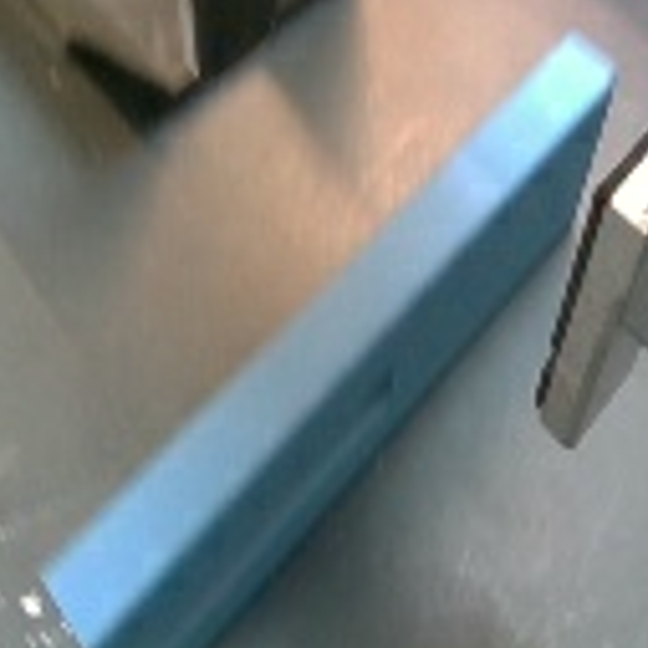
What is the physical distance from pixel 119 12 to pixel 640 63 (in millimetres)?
162

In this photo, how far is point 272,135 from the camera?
236 mm

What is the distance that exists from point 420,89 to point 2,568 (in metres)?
0.154

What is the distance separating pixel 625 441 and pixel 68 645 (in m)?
0.134

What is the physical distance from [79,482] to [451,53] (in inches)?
5.84

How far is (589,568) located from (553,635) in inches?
0.60

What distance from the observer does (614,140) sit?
0.773ft

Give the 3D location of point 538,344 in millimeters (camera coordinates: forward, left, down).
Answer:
(205, -55, 4)

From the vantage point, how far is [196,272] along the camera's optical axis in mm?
214

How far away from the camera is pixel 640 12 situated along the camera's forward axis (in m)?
0.260

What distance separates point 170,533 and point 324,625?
48 mm

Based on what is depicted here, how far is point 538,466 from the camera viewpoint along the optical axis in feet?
0.622

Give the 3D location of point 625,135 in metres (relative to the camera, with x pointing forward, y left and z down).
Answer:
(0.237, -0.089, -0.042)

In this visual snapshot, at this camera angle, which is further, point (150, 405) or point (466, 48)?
point (466, 48)

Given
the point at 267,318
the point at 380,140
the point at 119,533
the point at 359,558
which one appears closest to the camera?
the point at 119,533

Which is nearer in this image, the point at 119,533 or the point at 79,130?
the point at 119,533

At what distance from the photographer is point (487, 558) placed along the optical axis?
18.0 centimetres

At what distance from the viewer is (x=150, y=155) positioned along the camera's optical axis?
0.233 metres

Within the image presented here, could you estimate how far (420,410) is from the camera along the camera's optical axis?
19.6 cm

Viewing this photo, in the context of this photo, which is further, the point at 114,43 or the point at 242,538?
the point at 114,43

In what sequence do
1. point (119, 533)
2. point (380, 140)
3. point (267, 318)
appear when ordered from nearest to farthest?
point (119, 533), point (267, 318), point (380, 140)

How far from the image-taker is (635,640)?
0.171 metres

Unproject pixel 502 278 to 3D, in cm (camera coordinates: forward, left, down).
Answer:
(19.6, -4.4, -0.8)
